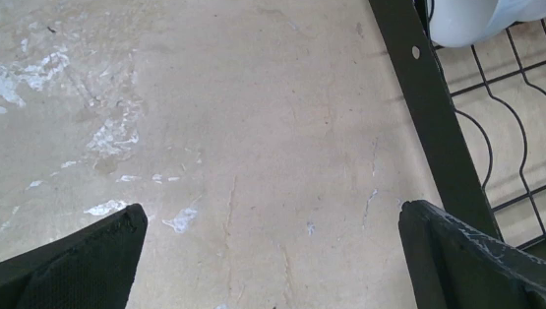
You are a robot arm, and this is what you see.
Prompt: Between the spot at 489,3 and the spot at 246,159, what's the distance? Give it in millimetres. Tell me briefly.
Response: roughly 183 mm

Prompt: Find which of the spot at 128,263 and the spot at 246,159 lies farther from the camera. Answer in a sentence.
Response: The more distant is the spot at 246,159.

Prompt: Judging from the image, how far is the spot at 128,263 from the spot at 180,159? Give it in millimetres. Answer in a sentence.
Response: That's roughly 161 mm.

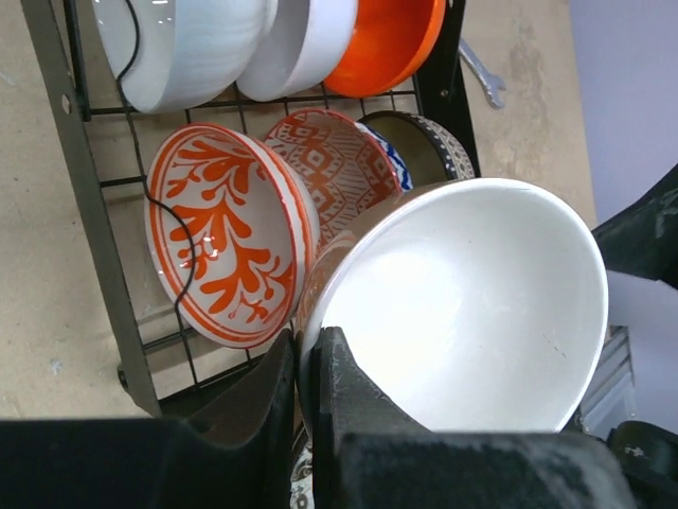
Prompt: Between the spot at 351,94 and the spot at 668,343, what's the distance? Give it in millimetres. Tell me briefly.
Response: roughly 643 mm

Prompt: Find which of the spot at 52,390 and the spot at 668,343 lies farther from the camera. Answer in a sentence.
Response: The more distant is the spot at 668,343.

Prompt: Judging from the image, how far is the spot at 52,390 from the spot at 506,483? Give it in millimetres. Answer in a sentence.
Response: That's roughly 271 mm.

